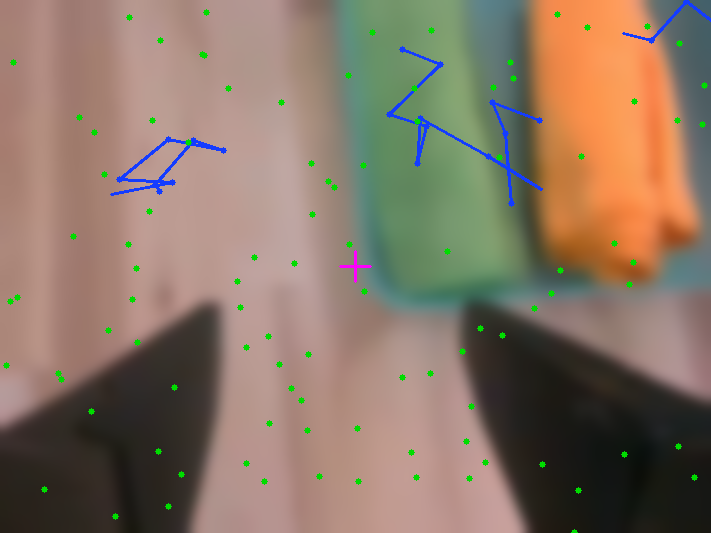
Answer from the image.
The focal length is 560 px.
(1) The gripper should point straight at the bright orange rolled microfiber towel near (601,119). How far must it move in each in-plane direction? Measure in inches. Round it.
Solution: Go 5 inches to the right and 0 inches up.
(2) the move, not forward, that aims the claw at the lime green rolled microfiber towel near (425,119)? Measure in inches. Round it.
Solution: Go 2 inches to the right and 0 inches up.
